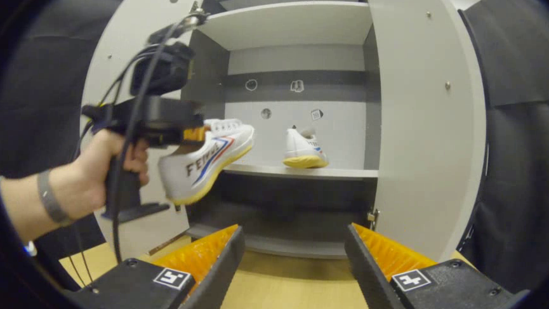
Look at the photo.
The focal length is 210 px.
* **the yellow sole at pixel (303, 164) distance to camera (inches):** 14.8
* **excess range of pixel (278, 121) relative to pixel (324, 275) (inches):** 9.3
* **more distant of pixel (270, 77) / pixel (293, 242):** pixel (270, 77)
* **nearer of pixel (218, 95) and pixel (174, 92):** pixel (174, 92)
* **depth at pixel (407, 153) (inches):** 8.9
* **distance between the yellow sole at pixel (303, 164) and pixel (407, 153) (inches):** 7.7
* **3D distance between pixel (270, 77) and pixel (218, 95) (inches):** 7.8
